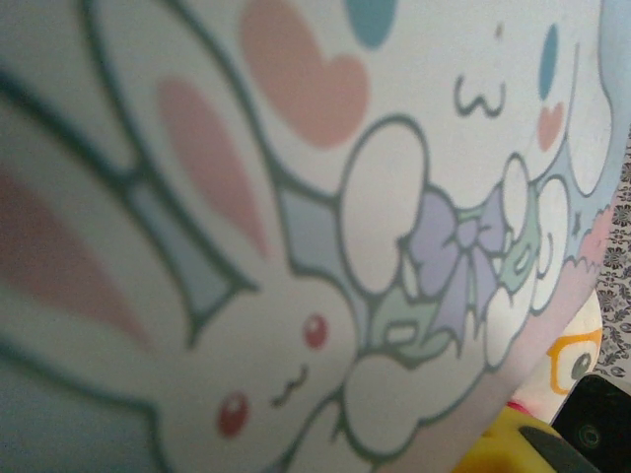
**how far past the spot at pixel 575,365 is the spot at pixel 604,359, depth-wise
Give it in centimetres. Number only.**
26.2

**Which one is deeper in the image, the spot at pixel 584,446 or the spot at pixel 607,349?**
spot at pixel 607,349

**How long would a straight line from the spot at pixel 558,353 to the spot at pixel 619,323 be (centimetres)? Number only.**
36.8

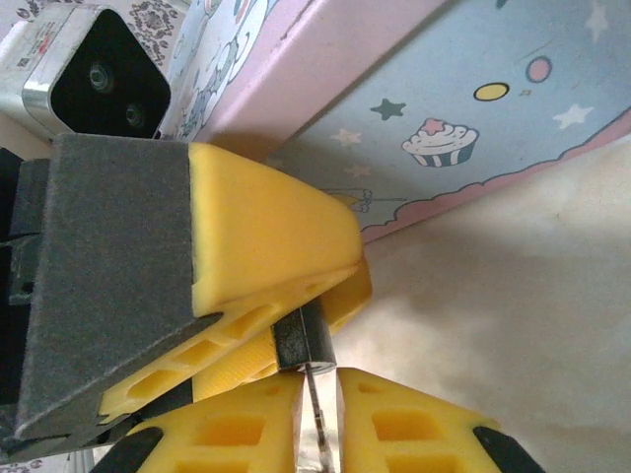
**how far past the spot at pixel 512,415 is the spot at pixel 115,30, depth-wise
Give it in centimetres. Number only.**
3.4

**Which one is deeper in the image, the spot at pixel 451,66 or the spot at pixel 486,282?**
spot at pixel 486,282

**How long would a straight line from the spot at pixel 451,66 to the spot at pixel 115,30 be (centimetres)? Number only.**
11.5

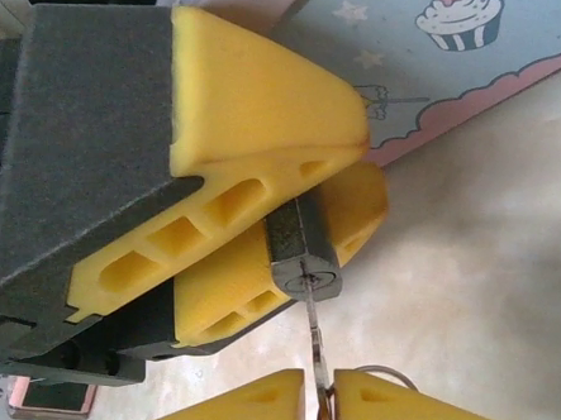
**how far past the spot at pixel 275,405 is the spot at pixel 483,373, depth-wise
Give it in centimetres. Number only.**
3.6

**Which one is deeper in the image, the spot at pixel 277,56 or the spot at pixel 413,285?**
spot at pixel 413,285

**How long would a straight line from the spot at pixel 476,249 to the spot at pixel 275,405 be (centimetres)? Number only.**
7.2

